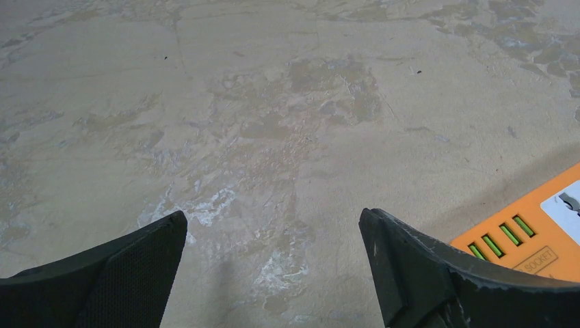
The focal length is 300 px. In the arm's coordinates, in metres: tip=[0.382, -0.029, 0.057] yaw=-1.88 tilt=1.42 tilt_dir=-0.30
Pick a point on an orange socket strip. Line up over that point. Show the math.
Orange socket strip: at (526, 239)
Going straight down, the gripper lands at: (286, 243)
Error right in the picture: about 0.125 m
Error up in the picture: about -0.010 m
Picture right, in the arm's axes = (cos(yaw), sin(yaw)) = (cos(-1.88), sin(-1.88)) = (-0.304, -0.953)
Picture up, in the arm's axes = (-sin(yaw), cos(yaw)) = (0.953, -0.304)
Move = error right * picture right + error up * picture up = 0.125 * (-0.304, -0.953) + (-0.010) * (0.953, -0.304) = (-0.048, -0.116) m
Goal = tip + move = (0.382, -0.029) + (-0.048, -0.116) = (0.334, -0.145) m
Distance to move = sqrt((-0.048)^2 + (-0.116)^2) = 0.126 m
Lined up to begin with (within 0.02 m)? 0.126 >= 0.02, so no
